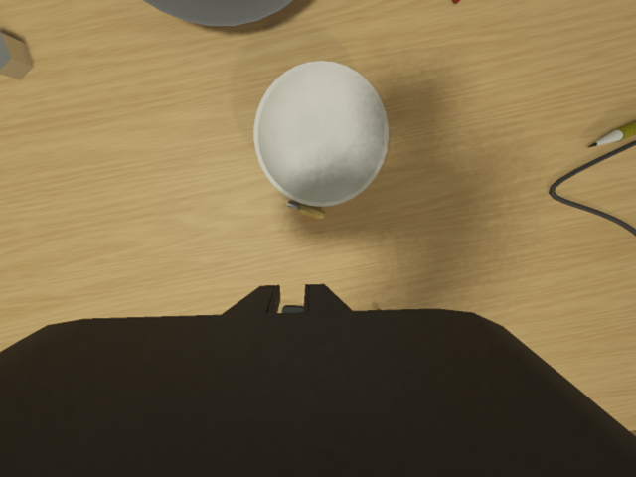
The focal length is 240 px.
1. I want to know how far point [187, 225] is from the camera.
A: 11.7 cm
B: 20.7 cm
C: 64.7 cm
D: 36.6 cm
B: 20.7 cm
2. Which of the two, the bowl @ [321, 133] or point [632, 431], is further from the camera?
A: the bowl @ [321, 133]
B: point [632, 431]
B: point [632, 431]
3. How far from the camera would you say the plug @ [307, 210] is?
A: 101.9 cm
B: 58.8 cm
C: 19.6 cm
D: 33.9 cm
C: 19.6 cm
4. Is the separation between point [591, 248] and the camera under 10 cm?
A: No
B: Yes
A: No
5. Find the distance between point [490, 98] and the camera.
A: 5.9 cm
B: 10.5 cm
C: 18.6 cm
C: 18.6 cm
